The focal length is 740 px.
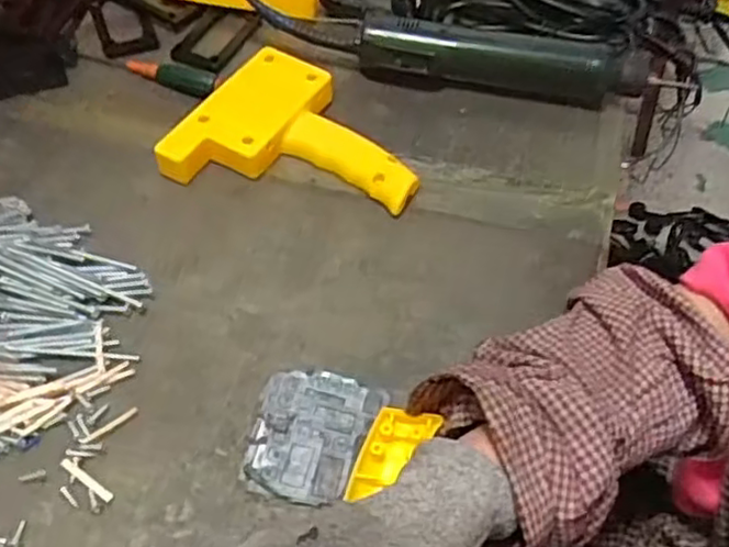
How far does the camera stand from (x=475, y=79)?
0.545m

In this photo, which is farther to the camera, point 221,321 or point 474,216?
point 474,216

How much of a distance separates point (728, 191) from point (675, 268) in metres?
0.289

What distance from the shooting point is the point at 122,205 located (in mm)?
487

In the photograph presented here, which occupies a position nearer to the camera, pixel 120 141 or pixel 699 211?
pixel 120 141

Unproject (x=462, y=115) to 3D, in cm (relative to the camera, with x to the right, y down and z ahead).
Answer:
(7.2, -11.6, 54.3)

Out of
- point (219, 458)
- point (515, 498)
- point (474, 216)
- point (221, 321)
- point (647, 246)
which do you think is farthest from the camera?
point (647, 246)

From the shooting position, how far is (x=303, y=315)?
1.464ft

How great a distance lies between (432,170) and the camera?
0.515 metres

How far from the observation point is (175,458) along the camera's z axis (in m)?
0.394

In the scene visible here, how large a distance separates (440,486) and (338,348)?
0.137 m

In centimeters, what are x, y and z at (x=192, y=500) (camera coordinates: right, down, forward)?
(-8.8, 11.7, 38.3)

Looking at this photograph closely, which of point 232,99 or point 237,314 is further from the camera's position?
point 232,99

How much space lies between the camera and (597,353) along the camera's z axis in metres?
0.371

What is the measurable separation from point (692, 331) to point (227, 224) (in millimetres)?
285

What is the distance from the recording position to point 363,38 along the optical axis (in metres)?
0.547

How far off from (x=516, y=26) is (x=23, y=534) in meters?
0.465

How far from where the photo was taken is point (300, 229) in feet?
1.590

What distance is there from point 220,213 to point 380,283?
0.387 feet

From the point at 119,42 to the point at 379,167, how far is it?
234 millimetres

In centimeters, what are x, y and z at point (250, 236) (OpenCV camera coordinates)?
(-7.2, -2.3, 47.7)

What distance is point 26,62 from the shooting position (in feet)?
1.791

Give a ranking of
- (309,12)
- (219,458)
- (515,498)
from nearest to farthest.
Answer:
1. (515,498)
2. (219,458)
3. (309,12)
